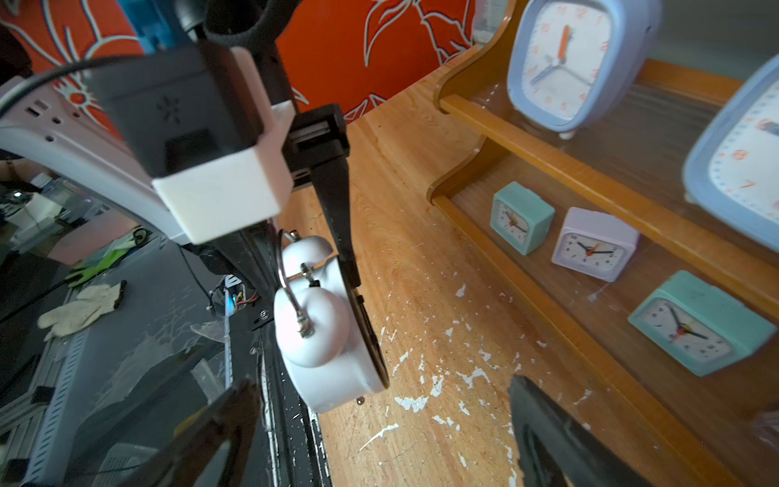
- Give the straight-line distance between the light-blue clocks at pixel [560, 63] and the tool tip.
[A] 26.3 cm [B] 14.0 cm
- A
